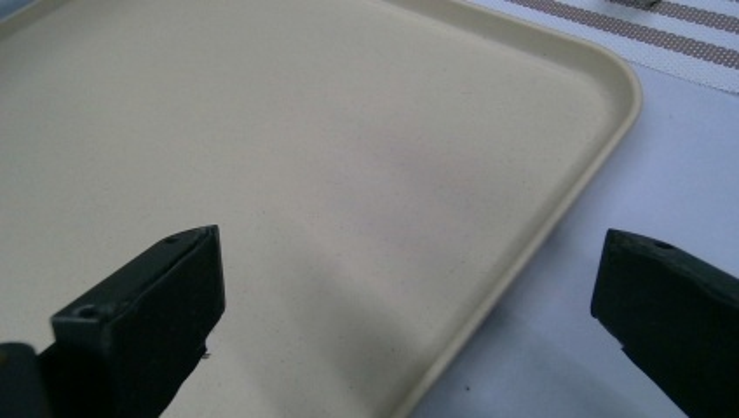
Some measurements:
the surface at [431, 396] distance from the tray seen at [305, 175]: 0.099 m
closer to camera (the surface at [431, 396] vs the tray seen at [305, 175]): the surface at [431, 396]
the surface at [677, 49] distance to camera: 0.169 m
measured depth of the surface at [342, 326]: 0.130 m
